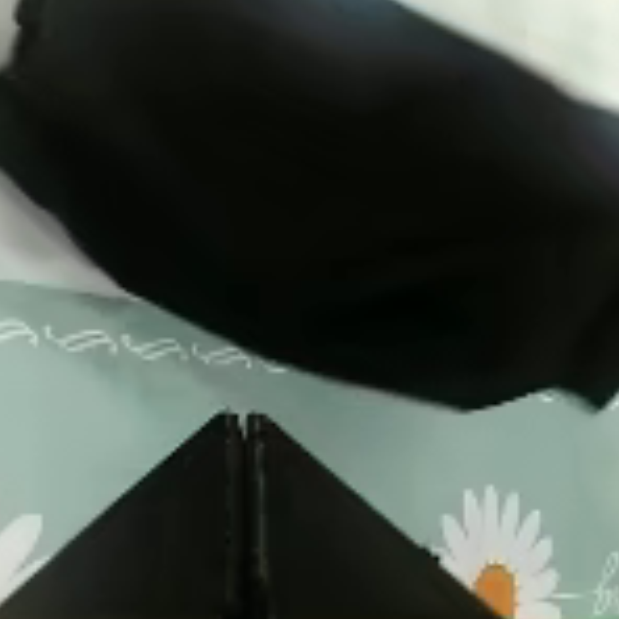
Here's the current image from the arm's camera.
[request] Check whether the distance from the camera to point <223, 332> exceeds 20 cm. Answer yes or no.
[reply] yes
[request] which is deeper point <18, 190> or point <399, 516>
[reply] Point <399, 516> sits farther back.
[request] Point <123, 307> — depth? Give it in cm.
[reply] Around 40 cm.
